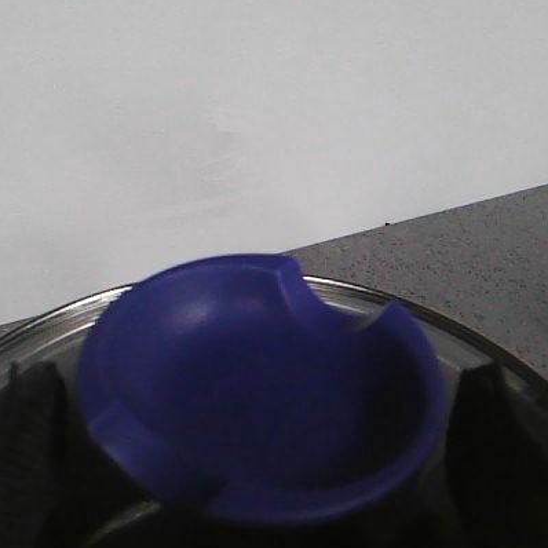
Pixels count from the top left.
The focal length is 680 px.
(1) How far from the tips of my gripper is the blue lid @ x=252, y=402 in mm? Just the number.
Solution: 3
